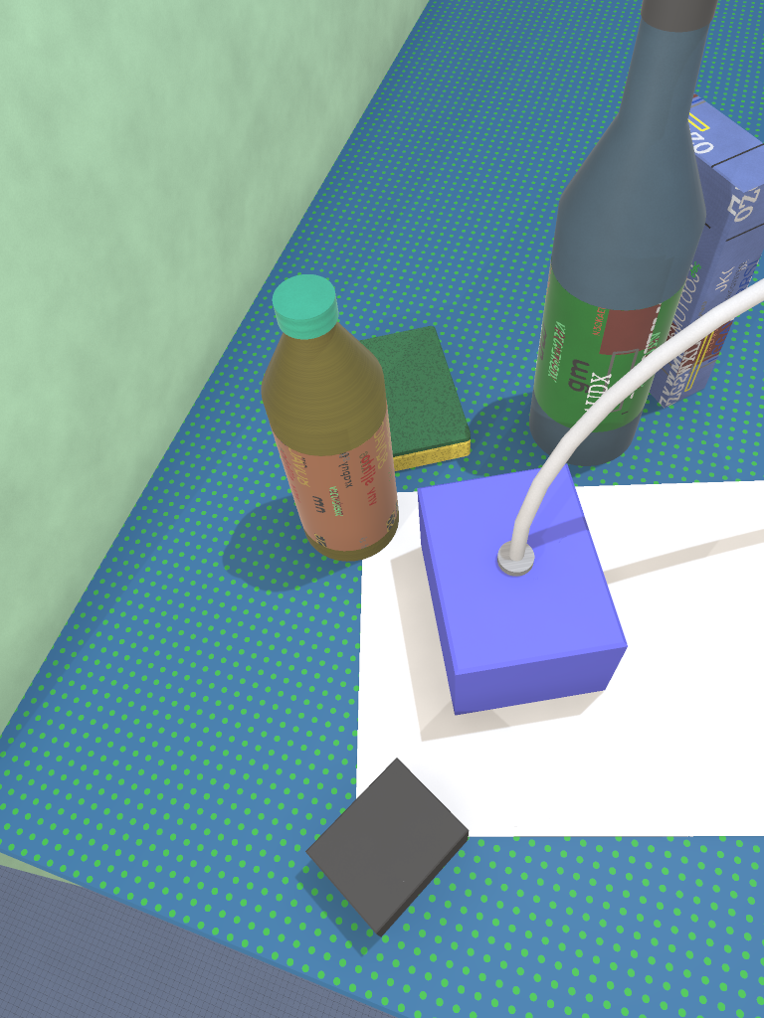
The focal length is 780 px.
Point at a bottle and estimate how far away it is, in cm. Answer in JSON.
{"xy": [330, 424], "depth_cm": 40.2}
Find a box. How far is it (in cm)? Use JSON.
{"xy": [388, 846], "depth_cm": 40.1}
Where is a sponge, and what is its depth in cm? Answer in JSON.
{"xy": [420, 399], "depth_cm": 56.5}
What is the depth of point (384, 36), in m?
0.80
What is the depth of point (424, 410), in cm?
55.9
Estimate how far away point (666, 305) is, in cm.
43.2
